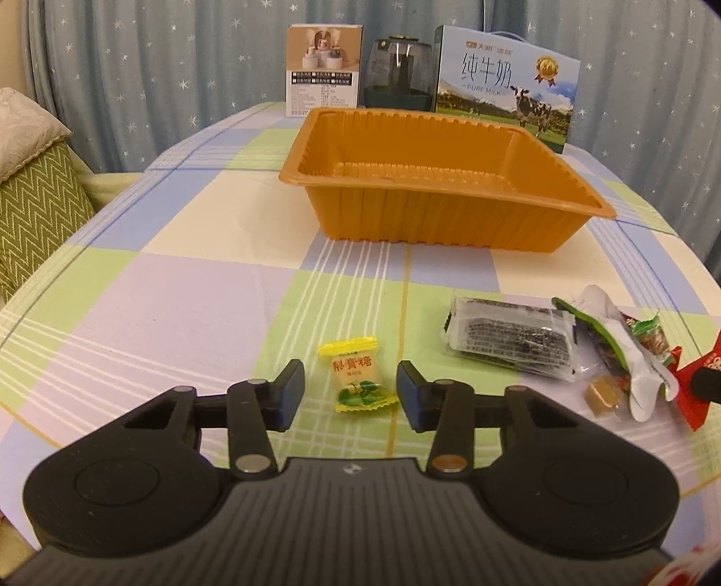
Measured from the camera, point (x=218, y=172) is 365 millimeters away.
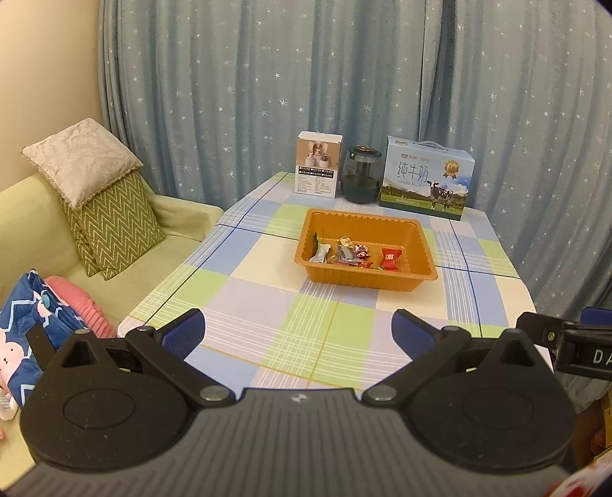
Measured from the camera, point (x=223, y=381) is 365 millimeters away.
